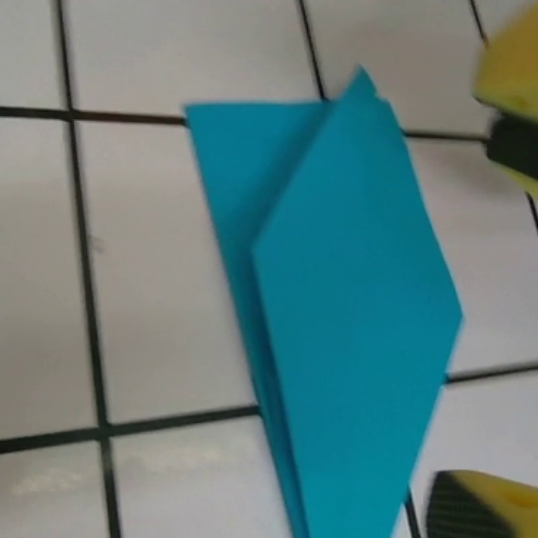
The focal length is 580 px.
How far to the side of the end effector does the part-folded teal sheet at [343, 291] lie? right by 5 centimeters
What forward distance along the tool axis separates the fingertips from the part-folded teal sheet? 11 centimeters
